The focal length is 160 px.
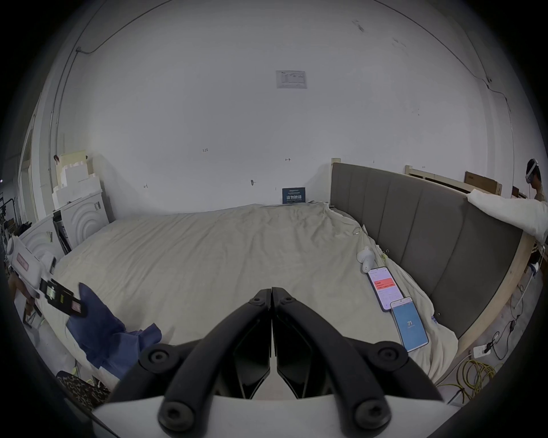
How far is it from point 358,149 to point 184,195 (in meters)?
1.446

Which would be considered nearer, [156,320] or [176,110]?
[156,320]

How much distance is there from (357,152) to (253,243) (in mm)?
1075

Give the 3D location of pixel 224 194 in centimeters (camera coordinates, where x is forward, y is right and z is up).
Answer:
(120.0, -38.0, 19.1)

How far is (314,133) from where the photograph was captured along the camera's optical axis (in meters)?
1.063

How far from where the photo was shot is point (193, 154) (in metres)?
1.073

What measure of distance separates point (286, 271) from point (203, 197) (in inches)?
38.37

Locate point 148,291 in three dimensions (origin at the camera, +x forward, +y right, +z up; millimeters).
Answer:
(403, -423, -242)

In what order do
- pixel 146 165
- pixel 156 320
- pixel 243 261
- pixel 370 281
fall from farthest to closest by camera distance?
pixel 146 165 → pixel 243 261 → pixel 370 281 → pixel 156 320

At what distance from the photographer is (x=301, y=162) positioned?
1141mm

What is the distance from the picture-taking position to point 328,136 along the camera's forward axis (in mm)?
1069

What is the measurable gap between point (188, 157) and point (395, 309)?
4.695 feet

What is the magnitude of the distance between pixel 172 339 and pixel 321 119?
4.623ft

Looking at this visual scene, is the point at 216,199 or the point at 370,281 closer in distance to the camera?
the point at 370,281

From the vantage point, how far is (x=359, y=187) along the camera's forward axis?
69.5 centimetres

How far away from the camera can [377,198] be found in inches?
21.88

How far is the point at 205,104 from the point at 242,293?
4.103ft

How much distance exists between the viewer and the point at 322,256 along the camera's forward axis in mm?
559

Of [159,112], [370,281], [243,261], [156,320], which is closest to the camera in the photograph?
[156,320]

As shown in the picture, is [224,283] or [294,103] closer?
[224,283]

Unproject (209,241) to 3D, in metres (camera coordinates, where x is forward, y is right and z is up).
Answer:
(0.711, -0.299, -0.100)

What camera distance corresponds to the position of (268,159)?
3.689ft

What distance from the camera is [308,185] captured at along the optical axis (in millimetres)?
1206
